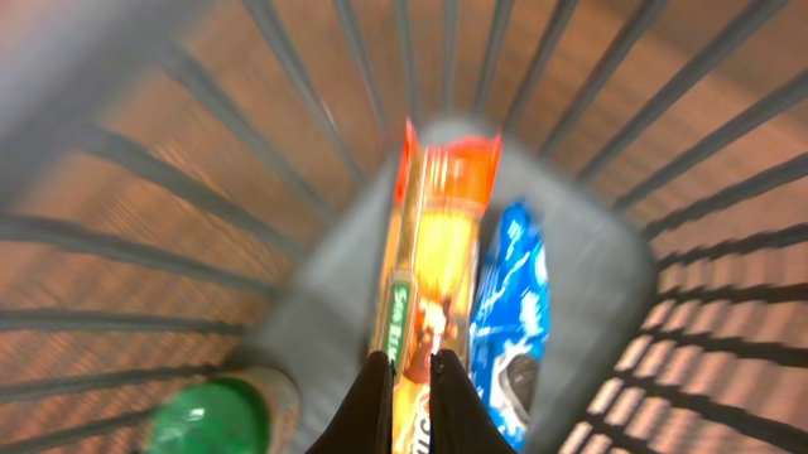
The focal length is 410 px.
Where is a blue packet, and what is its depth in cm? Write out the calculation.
Pixel: (509, 328)
Endpoints: (473, 316), (548, 331)
Size in pixels = √((548 − 473)² + (331 − 316)²) = 76 px
Real size ≈ 5.4 cm
Depth = focal length × real size ÷ size in pixels = 410 × 5.4 ÷ 76 = 29.1 cm
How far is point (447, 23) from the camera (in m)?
0.240
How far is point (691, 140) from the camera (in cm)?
22.8
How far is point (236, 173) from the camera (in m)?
0.196
